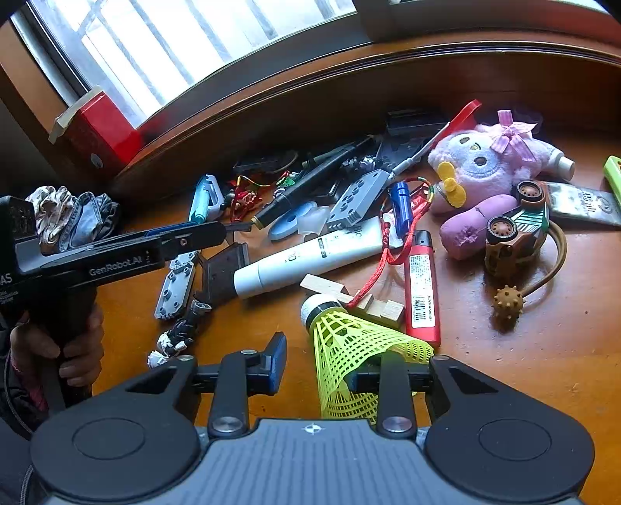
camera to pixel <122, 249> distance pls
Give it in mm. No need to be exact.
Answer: 144
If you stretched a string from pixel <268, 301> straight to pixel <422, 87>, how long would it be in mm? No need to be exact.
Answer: 258
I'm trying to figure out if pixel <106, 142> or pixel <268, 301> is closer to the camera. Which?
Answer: pixel <268, 301>
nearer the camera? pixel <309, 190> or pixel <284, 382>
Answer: pixel <284, 382>
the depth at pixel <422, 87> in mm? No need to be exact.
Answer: 238
